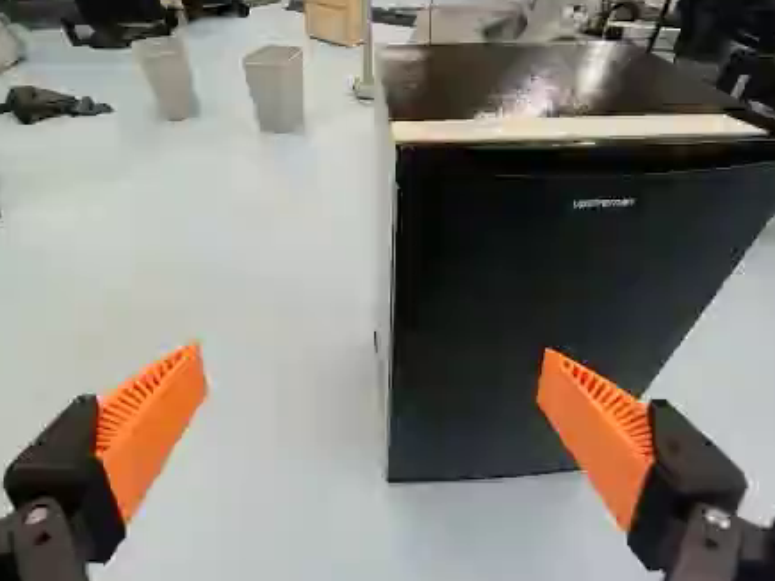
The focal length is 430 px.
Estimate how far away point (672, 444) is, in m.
0.12
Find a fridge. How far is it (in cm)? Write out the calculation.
Position in the image: (556, 318)
Edges: (383, 261), (738, 261)
Size in pixels = 738 − 383 = 355 px
Real size ≈ 47.2 cm
Distance from the camera = focal length × real size ÷ size in pixels = 430 × 47.2 ÷ 355 = 57.2 cm
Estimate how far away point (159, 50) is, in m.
2.24
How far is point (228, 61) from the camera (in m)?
3.29
